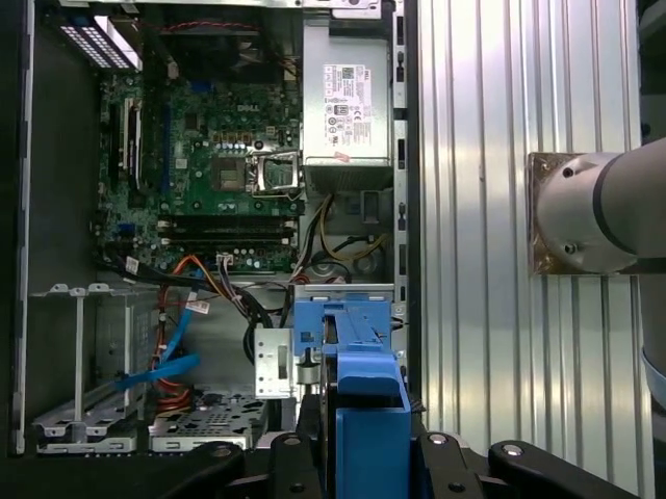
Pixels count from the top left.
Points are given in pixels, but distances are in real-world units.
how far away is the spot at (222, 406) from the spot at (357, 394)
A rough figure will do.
381 mm
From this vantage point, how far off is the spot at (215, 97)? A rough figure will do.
508 mm
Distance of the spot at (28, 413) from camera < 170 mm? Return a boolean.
False
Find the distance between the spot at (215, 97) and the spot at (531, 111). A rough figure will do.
410 mm
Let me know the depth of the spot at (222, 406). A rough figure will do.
453 mm
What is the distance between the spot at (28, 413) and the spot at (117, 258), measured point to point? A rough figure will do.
162 mm
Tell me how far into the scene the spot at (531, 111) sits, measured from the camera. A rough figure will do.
543 mm
